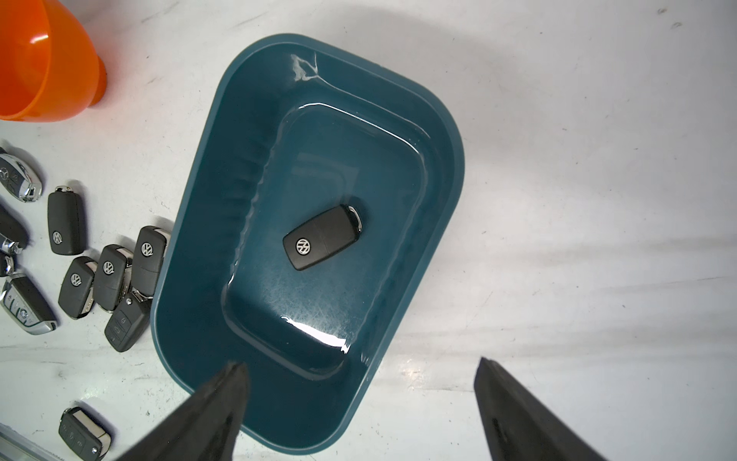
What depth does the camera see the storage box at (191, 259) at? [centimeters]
20.6 cm.

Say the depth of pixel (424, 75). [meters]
0.204 m.

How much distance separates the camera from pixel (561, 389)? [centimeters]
20.5 cm.

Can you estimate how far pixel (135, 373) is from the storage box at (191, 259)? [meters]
0.198 m.

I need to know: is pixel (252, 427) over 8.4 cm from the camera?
Yes.

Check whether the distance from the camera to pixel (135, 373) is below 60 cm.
Yes.

